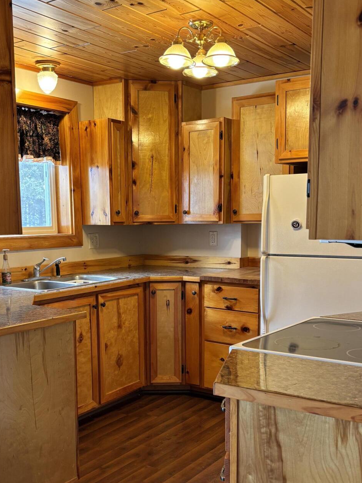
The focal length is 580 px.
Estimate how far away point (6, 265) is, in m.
3.732
